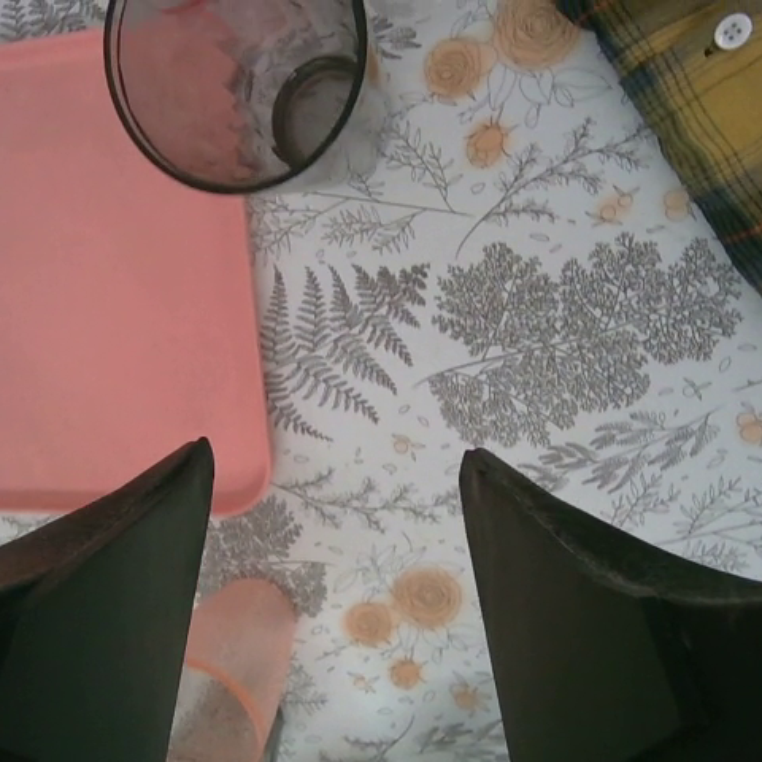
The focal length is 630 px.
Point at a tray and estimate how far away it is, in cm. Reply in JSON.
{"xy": [45, 326], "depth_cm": 37.5}
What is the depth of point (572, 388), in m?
0.320
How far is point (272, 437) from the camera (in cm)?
36.2
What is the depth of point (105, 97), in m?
0.334
